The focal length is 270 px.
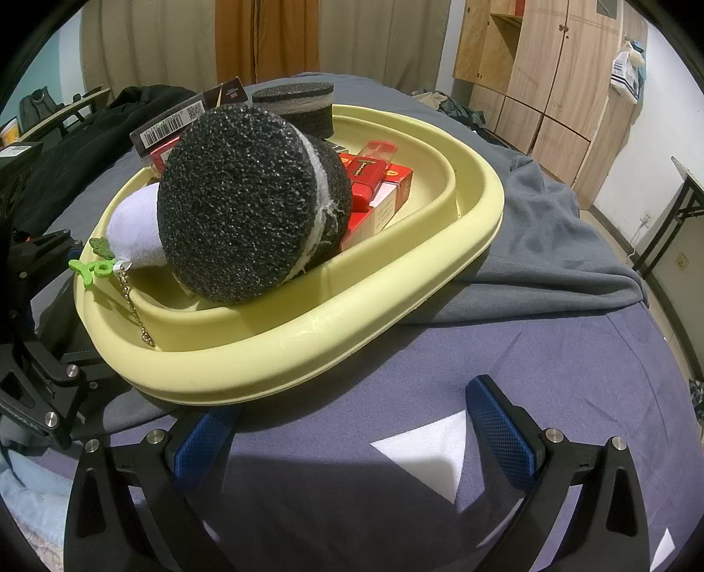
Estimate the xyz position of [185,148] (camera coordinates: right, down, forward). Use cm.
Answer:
(-5.2, -4.6, 6.3)

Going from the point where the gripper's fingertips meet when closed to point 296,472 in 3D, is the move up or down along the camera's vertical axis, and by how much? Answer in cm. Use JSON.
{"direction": "down", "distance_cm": 3.1}

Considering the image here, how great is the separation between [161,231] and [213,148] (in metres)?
0.04

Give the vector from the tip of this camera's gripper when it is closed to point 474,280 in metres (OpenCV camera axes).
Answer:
(0.062, -0.044, 0.003)

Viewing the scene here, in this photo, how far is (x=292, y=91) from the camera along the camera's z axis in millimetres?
168

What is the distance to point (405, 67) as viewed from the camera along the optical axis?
1309 mm

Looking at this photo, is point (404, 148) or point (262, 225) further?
point (404, 148)

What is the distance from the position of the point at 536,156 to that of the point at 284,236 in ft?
5.96

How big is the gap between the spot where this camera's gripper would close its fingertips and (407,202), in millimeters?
108

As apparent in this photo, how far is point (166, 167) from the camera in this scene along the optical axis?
0.218 feet

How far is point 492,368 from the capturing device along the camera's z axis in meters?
0.12

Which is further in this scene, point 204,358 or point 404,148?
point 404,148

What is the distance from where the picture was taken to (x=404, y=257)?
0.09 metres

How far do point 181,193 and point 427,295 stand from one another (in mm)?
90

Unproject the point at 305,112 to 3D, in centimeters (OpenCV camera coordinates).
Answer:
(-3.8, -14.5, 17.8)

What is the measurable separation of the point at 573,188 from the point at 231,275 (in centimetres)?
172.0

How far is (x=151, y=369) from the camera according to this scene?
0.211ft

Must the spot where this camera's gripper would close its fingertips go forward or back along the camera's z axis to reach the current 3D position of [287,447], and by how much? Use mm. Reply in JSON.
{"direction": "back", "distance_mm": 37}

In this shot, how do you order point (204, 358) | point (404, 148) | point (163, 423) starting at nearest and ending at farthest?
point (204, 358)
point (163, 423)
point (404, 148)

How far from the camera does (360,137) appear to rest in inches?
7.89

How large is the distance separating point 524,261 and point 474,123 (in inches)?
68.02

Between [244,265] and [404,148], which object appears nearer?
[244,265]

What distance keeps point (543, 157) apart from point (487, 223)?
1.71 meters

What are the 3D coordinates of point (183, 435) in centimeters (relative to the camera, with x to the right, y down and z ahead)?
(-5.3, 4.4, 6.5)

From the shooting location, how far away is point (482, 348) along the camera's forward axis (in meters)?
0.12

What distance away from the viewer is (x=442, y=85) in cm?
152.2

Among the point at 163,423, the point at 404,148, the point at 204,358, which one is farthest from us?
the point at 404,148
